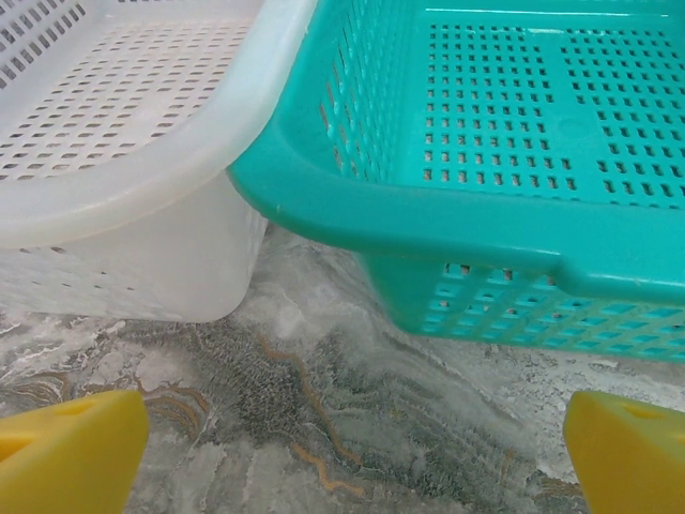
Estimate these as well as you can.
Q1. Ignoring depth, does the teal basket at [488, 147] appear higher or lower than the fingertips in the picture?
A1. The teal basket at [488, 147] is higher in the picture.

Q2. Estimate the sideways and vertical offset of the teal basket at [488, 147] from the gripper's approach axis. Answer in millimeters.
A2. It's 74 millimeters right and 27 millimeters up in the gripper's frame.

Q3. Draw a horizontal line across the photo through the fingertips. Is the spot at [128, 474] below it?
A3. Yes.

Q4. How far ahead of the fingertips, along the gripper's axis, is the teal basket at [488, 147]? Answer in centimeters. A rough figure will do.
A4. Close to 17 centimeters.

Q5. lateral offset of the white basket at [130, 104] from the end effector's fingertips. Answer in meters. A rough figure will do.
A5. Approximately 0.14 meters left.

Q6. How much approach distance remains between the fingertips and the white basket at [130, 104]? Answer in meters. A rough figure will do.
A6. 0.21 meters or so.

